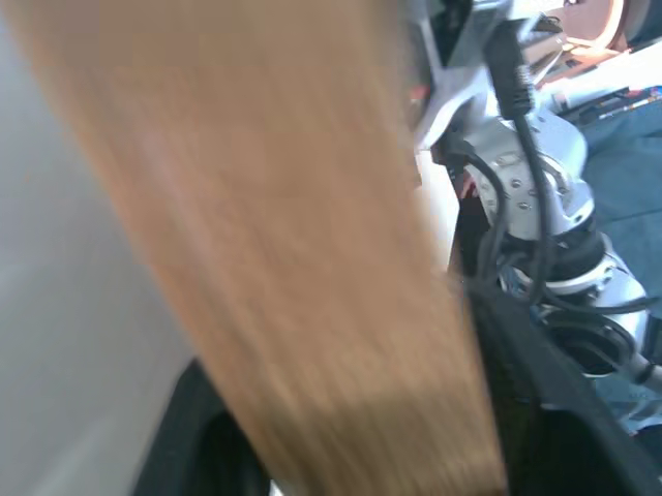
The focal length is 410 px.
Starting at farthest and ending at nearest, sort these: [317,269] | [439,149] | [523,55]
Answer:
1. [439,149]
2. [523,55]
3. [317,269]

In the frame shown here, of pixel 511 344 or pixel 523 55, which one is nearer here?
pixel 511 344

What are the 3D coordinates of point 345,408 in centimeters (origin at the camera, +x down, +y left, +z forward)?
(2.3, -0.2, 5.8)

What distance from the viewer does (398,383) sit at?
5.8 cm

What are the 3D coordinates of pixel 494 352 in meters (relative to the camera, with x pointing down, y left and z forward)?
(0.017, -0.027, 0.068)

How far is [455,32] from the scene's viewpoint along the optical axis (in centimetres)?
15.9

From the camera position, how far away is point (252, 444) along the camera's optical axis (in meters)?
0.060

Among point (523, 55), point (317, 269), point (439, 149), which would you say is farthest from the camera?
point (439, 149)

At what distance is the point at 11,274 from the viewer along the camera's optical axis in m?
0.119

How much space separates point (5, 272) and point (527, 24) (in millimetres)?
195

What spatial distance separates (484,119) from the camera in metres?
0.231

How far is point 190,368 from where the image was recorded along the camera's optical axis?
0.070 m

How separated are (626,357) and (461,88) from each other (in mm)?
244

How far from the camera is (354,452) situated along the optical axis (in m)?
0.061

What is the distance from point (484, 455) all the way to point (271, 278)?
0.137ft

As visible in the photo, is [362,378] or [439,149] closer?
[362,378]

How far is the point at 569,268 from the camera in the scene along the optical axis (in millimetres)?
271

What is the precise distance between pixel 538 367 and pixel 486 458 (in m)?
0.016

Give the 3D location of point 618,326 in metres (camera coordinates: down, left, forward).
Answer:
(0.054, -0.202, 0.284)

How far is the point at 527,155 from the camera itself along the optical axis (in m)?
0.165

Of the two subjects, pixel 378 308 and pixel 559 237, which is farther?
pixel 559 237
